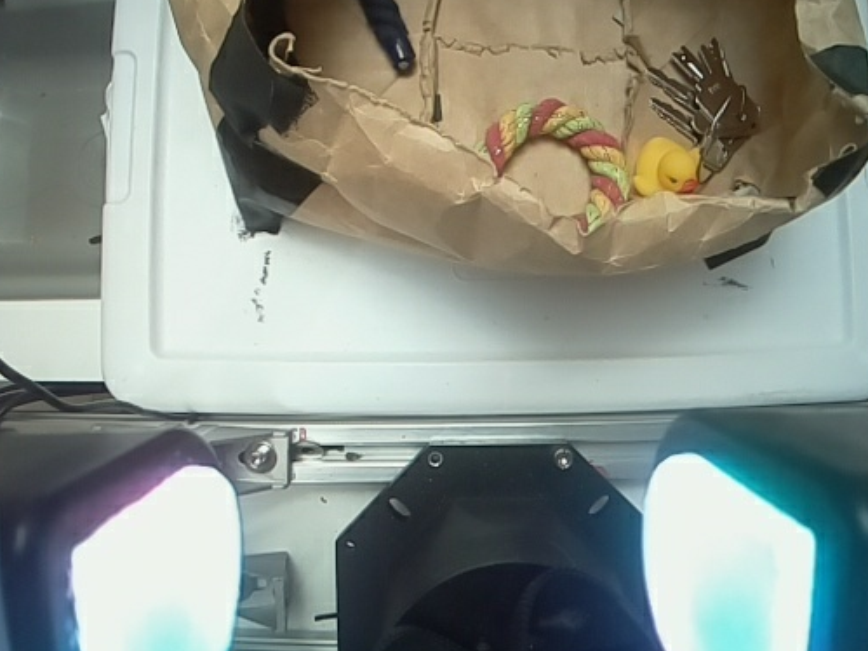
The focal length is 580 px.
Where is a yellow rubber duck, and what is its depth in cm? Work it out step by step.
Pixel: (667, 166)
Endpoints: (635, 167), (698, 167)
Apparent size = 698 − 635 = 63 px
True size ≈ 2.9 cm
Depth = focal length × true size ÷ apparent size = 580 × 2.9 ÷ 63 = 26.7 cm
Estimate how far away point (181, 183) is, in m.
0.303
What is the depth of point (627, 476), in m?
0.287
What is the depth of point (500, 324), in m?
0.293
